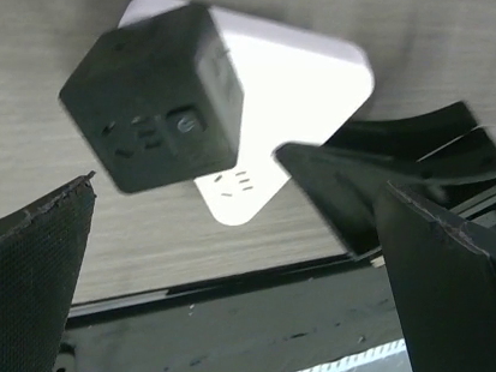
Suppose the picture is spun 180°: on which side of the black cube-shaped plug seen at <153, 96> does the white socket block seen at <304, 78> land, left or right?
left
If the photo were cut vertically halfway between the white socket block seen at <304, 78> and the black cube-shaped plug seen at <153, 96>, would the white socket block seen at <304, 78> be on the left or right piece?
right
